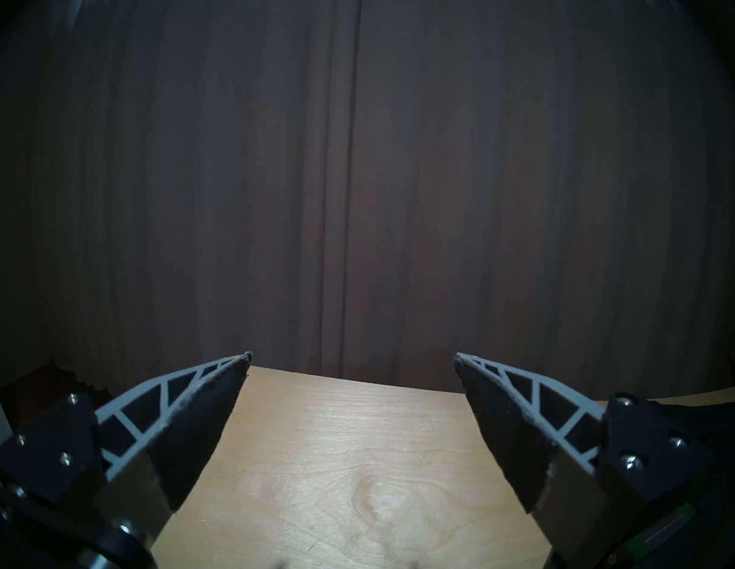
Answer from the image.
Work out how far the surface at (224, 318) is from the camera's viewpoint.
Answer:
The surface at (224, 318) sits about 102.6 cm away.
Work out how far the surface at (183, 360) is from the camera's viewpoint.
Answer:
The surface at (183, 360) sits about 108.9 cm away.
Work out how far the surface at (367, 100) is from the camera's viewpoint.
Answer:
The surface at (367, 100) sits about 82.3 cm away.
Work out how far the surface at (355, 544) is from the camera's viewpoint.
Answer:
The surface at (355, 544) sits about 20.2 cm away.
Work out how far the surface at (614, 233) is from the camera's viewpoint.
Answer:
The surface at (614, 233) sits about 80.3 cm away.
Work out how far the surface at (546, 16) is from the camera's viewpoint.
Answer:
The surface at (546, 16) sits about 69.0 cm away.
